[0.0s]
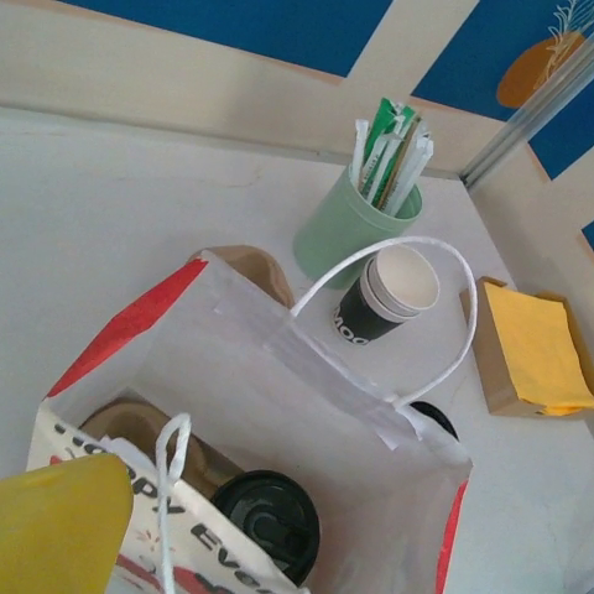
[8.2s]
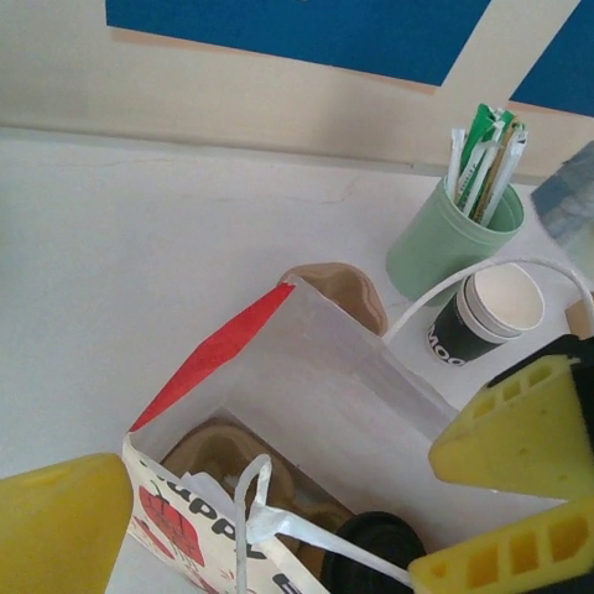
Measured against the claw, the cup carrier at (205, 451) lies left.
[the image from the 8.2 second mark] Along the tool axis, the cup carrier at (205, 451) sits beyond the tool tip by 23.8cm.
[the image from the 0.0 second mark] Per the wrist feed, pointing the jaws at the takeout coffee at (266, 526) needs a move down.
